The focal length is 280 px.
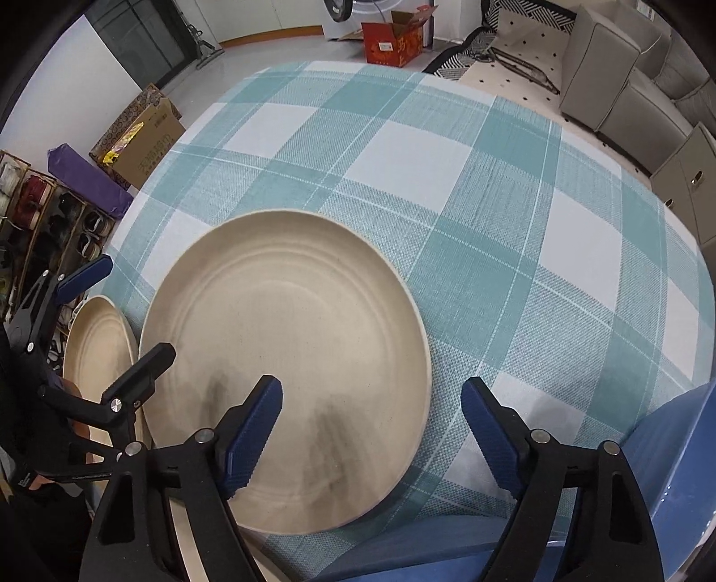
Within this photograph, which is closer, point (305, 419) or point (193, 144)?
point (305, 419)

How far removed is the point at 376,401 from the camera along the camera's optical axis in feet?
0.481

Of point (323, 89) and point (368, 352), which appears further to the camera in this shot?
point (323, 89)

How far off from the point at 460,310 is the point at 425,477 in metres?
0.099

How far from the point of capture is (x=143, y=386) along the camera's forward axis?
0.102 m

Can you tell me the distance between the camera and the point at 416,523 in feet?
0.406

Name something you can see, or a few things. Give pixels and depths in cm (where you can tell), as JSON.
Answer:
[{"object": "shoe rack", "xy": [40, 215]}, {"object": "large cream plate", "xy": [287, 340], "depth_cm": 16.0}, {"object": "blue dish", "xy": [671, 448]}, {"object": "cardboard box", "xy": [143, 139]}]

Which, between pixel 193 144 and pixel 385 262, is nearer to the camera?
pixel 385 262

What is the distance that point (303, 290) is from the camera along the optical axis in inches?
6.51

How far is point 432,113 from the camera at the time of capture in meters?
0.189

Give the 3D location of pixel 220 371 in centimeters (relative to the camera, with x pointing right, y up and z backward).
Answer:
(-10.0, -4.1, -16.0)

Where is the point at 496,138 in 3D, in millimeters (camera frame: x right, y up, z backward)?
(104, 142, -177)

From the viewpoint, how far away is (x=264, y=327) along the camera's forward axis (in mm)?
163

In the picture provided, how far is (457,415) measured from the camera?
0.460ft

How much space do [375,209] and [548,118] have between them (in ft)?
0.695

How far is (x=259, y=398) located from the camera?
0.090 meters

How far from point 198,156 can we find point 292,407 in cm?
26.5

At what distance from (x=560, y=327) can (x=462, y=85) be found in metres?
0.243
